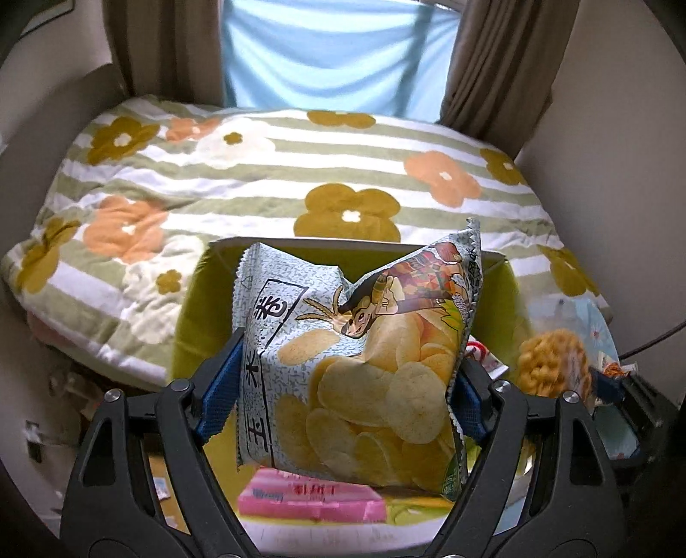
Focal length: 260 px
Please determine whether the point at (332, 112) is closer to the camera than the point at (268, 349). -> No
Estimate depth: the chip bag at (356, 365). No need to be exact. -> Approximately 73 mm
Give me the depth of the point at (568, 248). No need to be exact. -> Approximately 830 mm
